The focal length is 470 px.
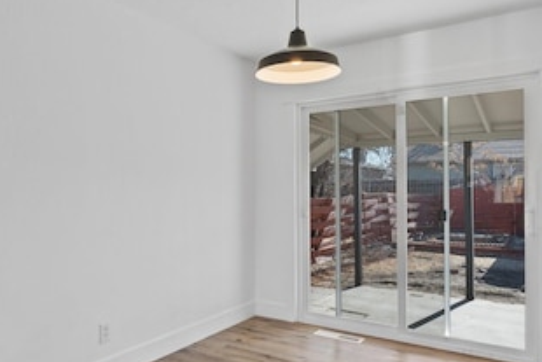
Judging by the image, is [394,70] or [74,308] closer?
[74,308]

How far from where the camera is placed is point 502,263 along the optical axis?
412 cm

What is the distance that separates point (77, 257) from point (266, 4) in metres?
2.16

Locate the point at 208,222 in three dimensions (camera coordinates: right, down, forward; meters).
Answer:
(-0.58, 0.38, 4.16)

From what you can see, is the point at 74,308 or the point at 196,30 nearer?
the point at 74,308

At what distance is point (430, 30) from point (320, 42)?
0.88 m

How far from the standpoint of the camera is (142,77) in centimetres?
343

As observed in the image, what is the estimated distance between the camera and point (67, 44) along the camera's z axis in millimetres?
2849

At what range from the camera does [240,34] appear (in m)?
3.98

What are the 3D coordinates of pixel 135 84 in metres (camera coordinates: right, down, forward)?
(-1.01, -0.70, 3.37)

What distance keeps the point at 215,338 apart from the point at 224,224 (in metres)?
1.02

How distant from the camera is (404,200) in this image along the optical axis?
13.9 feet

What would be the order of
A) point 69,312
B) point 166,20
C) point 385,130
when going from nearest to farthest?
point 69,312
point 166,20
point 385,130

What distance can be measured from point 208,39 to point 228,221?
165cm

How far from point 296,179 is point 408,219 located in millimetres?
1089

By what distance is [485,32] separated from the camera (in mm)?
3869

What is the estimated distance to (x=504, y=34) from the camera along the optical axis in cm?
381

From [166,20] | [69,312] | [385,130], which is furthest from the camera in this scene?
[385,130]

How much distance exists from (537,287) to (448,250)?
2.21 feet

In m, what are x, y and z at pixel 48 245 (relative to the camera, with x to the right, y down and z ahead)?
(-1.37, 0.39, 2.70)

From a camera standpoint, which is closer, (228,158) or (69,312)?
(69,312)

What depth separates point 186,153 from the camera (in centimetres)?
389

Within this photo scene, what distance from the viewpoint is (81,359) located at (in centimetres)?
287
